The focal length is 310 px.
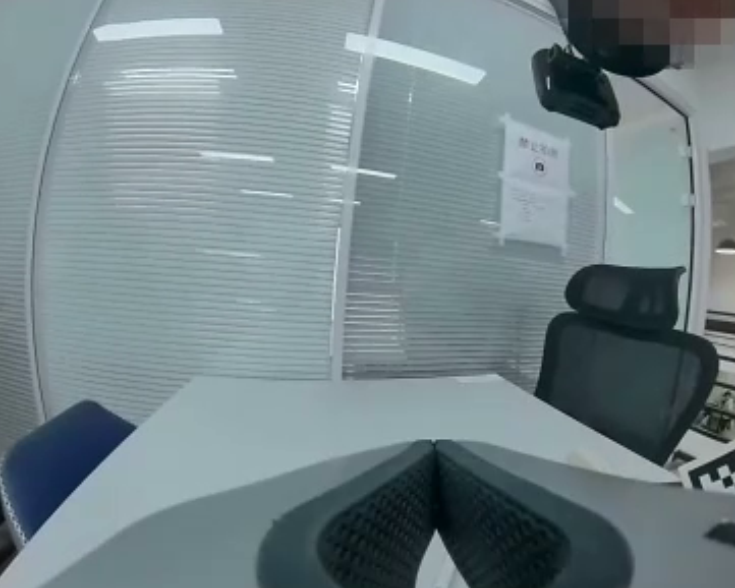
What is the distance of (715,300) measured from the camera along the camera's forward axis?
80.10 inches

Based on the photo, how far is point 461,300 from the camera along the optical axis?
986 millimetres

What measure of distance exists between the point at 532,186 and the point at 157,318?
4.270ft

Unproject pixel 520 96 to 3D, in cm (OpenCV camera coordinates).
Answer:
(54.0, -75.4, 93.4)

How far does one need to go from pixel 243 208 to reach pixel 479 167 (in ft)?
2.480

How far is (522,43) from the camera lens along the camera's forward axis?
35.88 inches

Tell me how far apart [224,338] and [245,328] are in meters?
0.069

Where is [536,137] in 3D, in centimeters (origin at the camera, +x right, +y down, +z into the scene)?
(60.8, -59.8, 95.3)

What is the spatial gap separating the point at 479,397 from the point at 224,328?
2.483ft

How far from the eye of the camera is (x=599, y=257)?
105.1cm

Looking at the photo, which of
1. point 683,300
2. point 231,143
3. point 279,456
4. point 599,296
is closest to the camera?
point 279,456

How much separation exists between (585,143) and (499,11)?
0.659 metres

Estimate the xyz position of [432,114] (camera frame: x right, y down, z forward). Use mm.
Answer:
(194, -593, 907)

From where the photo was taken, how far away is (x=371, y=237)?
3.046 feet

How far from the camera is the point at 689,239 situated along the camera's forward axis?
117.0cm

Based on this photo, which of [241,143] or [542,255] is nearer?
[241,143]

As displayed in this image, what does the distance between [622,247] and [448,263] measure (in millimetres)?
900

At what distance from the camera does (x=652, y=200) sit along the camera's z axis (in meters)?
1.102

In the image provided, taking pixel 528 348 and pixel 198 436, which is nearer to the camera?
pixel 198 436

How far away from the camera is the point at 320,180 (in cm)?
88.5

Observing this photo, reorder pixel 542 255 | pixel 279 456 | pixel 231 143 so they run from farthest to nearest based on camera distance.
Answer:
pixel 542 255 > pixel 231 143 > pixel 279 456

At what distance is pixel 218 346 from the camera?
2.920 feet

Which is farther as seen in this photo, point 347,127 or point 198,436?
point 347,127
